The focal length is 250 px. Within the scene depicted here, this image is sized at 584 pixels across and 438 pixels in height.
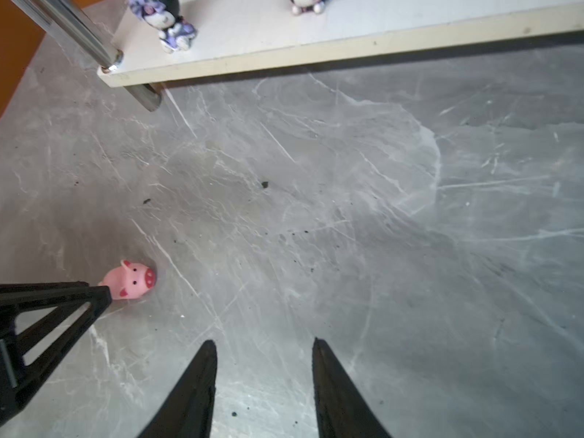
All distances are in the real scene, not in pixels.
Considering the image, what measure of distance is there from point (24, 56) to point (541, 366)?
91.3 centimetres

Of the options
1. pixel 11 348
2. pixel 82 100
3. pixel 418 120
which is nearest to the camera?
pixel 11 348

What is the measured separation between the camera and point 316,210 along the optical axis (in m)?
0.21

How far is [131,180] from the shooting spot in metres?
0.28

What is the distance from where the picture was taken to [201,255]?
0.745ft

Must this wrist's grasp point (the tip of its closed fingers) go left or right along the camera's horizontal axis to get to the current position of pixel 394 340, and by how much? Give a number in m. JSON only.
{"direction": "right", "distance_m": 0.079}

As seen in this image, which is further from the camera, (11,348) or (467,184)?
(467,184)

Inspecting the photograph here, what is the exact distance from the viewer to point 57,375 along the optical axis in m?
0.23

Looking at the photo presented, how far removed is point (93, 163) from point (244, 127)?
0.744ft

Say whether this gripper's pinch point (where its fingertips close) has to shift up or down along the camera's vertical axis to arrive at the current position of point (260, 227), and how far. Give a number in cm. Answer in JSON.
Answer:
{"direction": "up", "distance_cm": 4.1}

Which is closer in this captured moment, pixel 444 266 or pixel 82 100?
pixel 444 266

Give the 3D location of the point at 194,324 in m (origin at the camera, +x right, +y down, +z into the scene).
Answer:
(-0.086, 0.086, 0.209)

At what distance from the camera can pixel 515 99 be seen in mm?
205

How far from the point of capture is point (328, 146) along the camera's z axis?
0.754 ft

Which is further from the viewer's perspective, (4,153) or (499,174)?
(4,153)

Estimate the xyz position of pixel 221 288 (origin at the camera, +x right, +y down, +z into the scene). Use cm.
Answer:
(-6.4, 5.7, 21.3)

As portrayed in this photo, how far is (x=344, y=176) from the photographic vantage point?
218 mm

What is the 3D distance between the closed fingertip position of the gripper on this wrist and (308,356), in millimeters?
102

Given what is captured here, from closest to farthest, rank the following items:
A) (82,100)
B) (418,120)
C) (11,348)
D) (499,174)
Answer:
(11,348) → (499,174) → (418,120) → (82,100)

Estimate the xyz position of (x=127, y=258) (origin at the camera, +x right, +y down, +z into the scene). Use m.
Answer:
(-0.178, 0.040, 0.246)

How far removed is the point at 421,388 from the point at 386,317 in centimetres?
4.1

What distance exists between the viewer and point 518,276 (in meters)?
0.17

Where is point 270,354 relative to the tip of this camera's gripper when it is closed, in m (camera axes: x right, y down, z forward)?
(-0.005, 0.048, 0.095)

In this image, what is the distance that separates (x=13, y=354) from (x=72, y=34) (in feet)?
0.86

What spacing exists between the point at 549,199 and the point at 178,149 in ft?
1.05

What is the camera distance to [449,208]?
193 millimetres

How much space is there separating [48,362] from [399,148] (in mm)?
293
